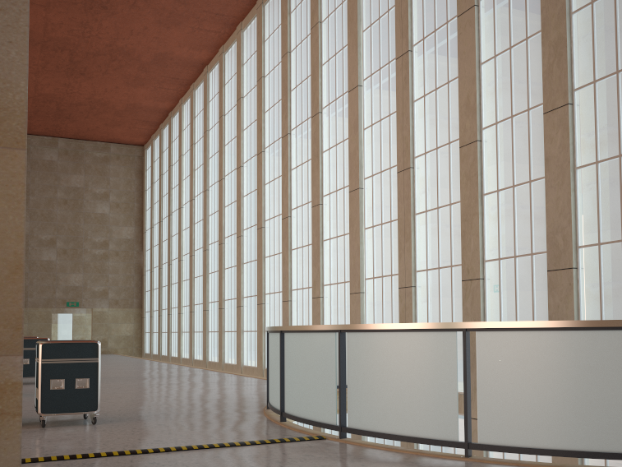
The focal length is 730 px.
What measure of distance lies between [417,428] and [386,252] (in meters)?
13.3

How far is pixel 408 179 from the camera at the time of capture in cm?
2147

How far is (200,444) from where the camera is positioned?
10764 millimetres

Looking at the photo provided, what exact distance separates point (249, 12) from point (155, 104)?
648 inches

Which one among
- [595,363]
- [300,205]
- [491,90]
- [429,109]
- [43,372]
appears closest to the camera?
[595,363]

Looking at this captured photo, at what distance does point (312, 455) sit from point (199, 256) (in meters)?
35.8

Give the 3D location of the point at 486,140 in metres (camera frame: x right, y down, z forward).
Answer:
(4.42, -2.34, 18.27)

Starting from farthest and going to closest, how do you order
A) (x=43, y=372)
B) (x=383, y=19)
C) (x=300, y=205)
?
1. (x=300, y=205)
2. (x=383, y=19)
3. (x=43, y=372)

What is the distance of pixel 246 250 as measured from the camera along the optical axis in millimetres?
36131

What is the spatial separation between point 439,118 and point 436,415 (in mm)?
12389

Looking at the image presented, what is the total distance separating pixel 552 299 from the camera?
15.4 m

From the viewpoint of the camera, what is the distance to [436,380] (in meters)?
9.56

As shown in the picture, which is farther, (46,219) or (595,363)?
(46,219)

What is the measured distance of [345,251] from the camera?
25.6 meters

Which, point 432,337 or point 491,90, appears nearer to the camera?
point 432,337

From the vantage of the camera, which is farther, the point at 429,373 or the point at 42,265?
the point at 42,265

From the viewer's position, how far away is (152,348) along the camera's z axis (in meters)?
56.8

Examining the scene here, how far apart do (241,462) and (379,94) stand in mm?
16679

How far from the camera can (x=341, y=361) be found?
11067 mm

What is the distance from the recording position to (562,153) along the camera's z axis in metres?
15.5

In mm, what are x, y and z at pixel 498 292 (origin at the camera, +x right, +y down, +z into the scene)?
(4562, 1425, 17435)

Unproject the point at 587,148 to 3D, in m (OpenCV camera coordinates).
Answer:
(5.75, -1.77, 14.98)

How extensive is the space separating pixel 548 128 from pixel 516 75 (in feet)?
6.70
